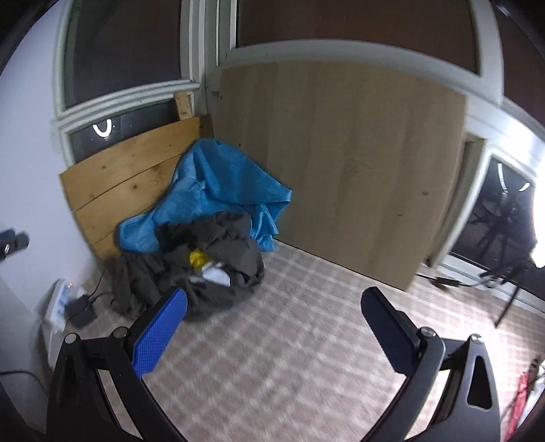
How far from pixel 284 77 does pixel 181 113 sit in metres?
0.29

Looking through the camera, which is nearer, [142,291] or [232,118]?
[142,291]

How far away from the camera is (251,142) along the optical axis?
1.439 ft

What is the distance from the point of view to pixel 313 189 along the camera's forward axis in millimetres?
402

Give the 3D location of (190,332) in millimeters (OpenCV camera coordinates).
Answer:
(-129, 166, 282)

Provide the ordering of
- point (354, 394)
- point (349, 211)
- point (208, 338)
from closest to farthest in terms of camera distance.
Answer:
point (354, 394), point (208, 338), point (349, 211)

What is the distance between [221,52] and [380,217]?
54.5cm

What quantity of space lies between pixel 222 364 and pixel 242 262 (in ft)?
0.57

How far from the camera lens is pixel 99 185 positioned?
1.048 feet

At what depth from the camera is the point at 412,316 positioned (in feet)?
1.09

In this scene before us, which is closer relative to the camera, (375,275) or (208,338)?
(208,338)

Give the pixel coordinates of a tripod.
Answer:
[515,293]

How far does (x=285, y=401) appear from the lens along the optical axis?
206mm

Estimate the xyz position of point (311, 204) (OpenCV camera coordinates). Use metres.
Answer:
(0.080, -0.045, 0.419)

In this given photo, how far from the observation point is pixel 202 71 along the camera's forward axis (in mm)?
431

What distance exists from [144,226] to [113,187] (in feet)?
0.38

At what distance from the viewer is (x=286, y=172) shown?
16.53 inches

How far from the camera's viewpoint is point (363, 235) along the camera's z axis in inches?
14.79
